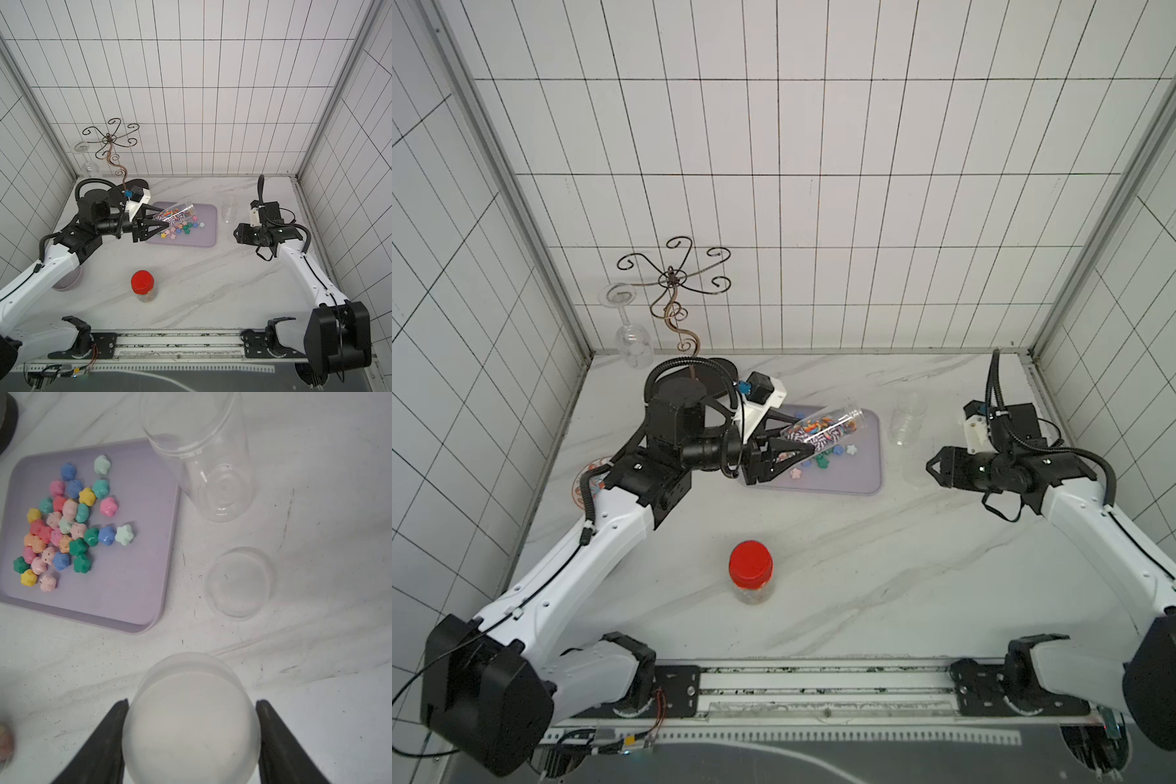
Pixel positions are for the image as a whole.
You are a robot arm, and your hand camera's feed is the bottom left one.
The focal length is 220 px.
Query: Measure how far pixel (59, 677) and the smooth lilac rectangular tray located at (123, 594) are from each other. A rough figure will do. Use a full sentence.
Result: The smooth lilac rectangular tray located at (123, 594) lies at a distance from pixel (59, 677) of about 14 cm.
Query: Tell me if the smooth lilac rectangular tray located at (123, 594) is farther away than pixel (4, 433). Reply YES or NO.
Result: NO.
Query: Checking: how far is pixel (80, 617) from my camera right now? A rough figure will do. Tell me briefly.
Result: Looking through the camera, pixel (80, 617) is about 28 cm away.
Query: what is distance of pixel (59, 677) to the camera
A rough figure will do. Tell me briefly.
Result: Along the camera's viewing axis, pixel (59, 677) is 29 cm out.
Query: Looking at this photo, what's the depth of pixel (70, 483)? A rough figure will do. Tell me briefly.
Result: The distance between the lens and pixel (70, 483) is 30 cm.
